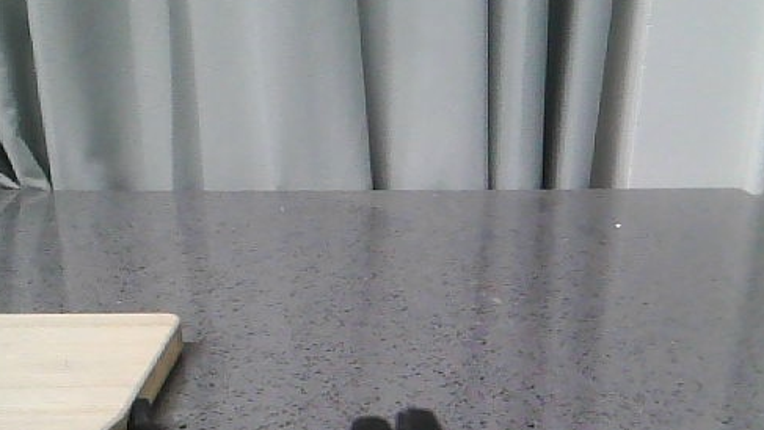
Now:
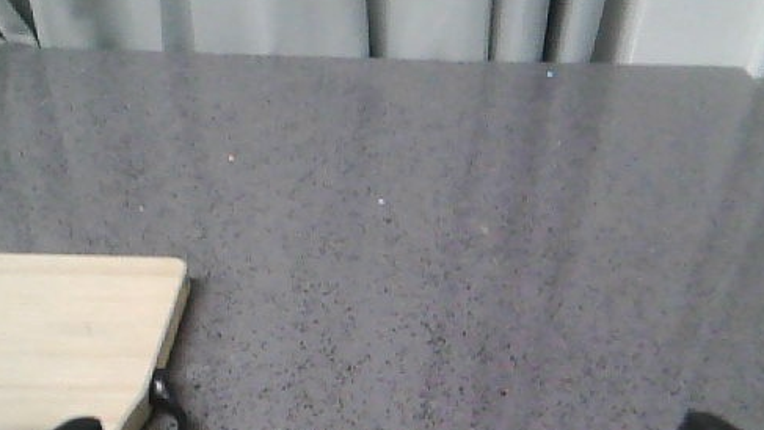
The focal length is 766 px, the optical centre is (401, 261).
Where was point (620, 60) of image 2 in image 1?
[618, 185]
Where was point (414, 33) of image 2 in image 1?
[416, 169]
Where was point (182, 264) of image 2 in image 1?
[176, 318]
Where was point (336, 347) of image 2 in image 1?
[341, 391]
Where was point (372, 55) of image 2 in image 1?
[376, 188]
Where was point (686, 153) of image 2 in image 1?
[697, 243]
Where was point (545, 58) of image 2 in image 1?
[544, 187]
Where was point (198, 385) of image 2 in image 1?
[184, 425]
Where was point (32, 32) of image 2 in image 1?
[46, 176]
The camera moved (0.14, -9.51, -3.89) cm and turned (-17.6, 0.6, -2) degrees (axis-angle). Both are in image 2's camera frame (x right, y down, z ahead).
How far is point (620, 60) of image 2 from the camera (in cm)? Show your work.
Same point in image 1: (618, 185)
Lens distortion: small
Without the rotation = (618, 185) rotated by (17.6, -0.6, 2) degrees = (634, -59)
Parallax in y = -59 − 60 = -119 px
Pixels from centre = -59 − 261 = -320 px
Depth = (focal length × move down − pixels from centre × move ahead) ÷ parallax = (766 × (-9.51) − (-320) × (-3.89)) ÷ (-119) = (-7284.66 − 1244.8) ÷ (-119) = -8529.46 ÷ (-119) = 71.7 cm
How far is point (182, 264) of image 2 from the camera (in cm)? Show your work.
Same point in image 1: (176, 318)
Lens distortion: small
Without the rotation = (176, 318) rotated by (17.6, -0.6, 2) degrees = (163, 71)
Parallax in y = 71 − 264 = -193 px
Pixels from centre = 71 − 261 = -190 px
Depth = (focal length × move down − pixels from centre × move ahead) ÷ parallax = (766 × (-9.51) − (-190) × (-3.89)) ÷ (-193) = (-7284.66 − 739.1) ÷ (-193) = -8023.76 ÷ (-193) = 41.6 cm
